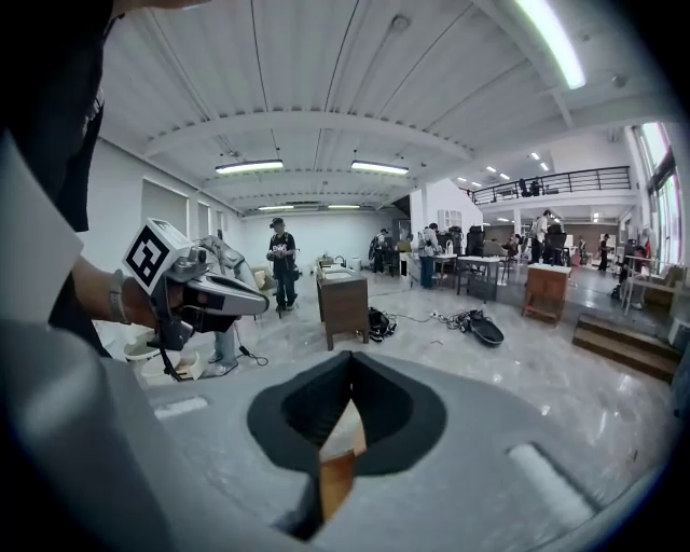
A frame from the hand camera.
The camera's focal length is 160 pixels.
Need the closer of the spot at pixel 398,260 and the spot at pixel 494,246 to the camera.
the spot at pixel 494,246
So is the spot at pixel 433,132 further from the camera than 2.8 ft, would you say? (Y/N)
Y
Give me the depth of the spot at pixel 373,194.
16.9 ft
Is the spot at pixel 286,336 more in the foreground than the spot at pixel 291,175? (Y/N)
Y
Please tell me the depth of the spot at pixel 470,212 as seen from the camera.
16.5 ft
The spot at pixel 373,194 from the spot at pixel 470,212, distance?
12.2 ft
